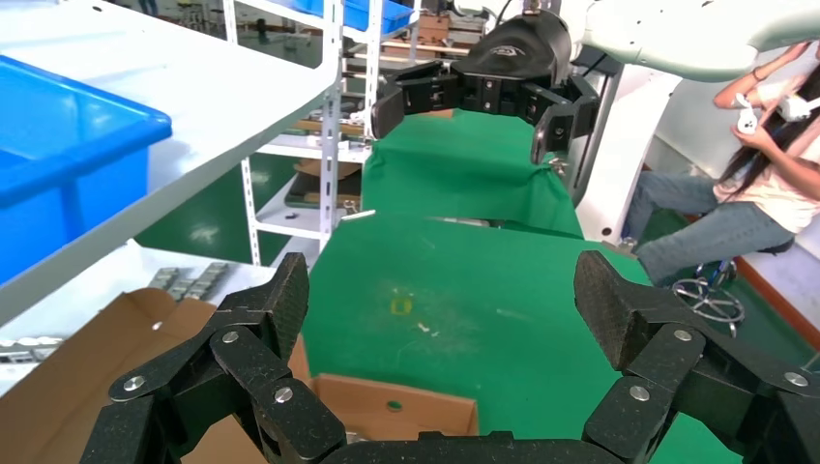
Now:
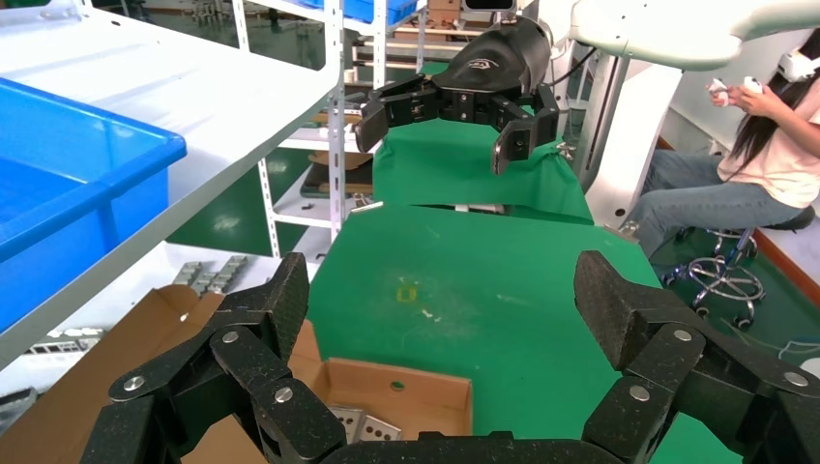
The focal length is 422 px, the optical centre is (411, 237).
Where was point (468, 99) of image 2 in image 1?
[494, 86]
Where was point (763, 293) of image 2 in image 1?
[744, 315]
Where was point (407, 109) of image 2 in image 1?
[425, 96]
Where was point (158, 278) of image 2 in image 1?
[128, 285]
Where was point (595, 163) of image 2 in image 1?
[583, 182]
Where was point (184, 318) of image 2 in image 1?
[157, 327]
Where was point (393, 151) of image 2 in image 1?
[383, 160]
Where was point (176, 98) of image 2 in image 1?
[161, 85]
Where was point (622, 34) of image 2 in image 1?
[636, 40]
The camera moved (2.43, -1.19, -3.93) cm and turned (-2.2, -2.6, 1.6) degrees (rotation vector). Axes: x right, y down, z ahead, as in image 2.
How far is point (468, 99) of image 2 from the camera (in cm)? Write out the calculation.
In image 1: (494, 86)
Lens distortion: small
With the camera's turn undone = (494, 86) rotated by (2.2, 2.6, -1.6) degrees = (511, 63)
Disparity in x = 511 - 468 = 43 px
Pixels from centre = 511 - 411 = 100 px
Depth = (focal length * move right - pixels from centre * move ahead) / disparity = (422 * 2.43 - 100 * (-3.93)) / 43 = (1025.46 - (-393)) / 43 = 1418.46 / 43 = 33.0 cm
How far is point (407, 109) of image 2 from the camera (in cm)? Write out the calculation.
In image 1: (425, 96)
Lens distortion: small
With the camera's turn undone = (425, 96) rotated by (2.2, 2.6, -1.6) degrees = (440, 77)
Disparity in x = 440 - 407 = 33 px
Pixels from centre = 440 - 411 = 29 px
Depth = (focal length * move right - pixels from centre * move ahead) / disparity = (422 * 2.43 - 29 * (-3.93)) / 33 = (1025.46 - (-113.97)) / 33 = 1139.43 / 33 = 34.5 cm
